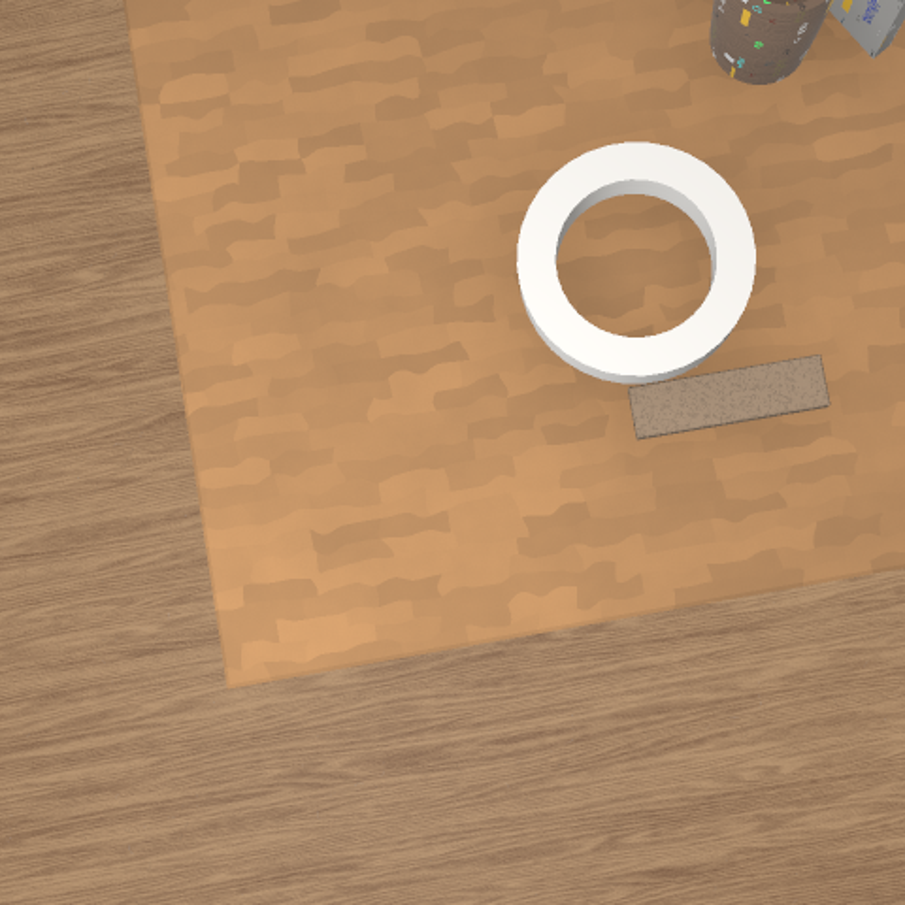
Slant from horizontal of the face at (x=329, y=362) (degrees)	0 deg
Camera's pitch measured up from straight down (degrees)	8 deg
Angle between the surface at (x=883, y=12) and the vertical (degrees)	0 deg
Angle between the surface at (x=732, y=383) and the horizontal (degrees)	0 deg
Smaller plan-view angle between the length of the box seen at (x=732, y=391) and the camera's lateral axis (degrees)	9 deg
